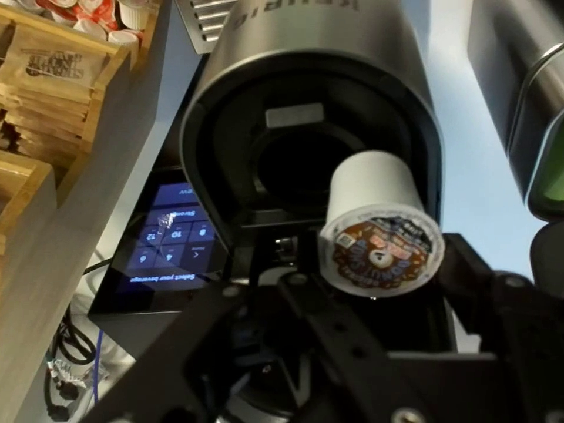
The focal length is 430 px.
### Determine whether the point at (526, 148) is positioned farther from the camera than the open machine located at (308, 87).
Yep

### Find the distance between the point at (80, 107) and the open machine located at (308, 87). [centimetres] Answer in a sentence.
In the real scene, the point at (80, 107) and the open machine located at (308, 87) are separated by 22.2 centimetres, point to point.

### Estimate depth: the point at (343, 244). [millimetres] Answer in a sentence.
The point at (343, 244) is at a depth of 158 millimetres.

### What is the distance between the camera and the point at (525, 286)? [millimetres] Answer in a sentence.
The point at (525, 286) lies at roughly 121 millimetres from the camera.

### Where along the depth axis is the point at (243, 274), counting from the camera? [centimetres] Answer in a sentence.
From the viewpoint of this photo, the point at (243, 274) is 23.5 centimetres away.

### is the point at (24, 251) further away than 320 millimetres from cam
Nope

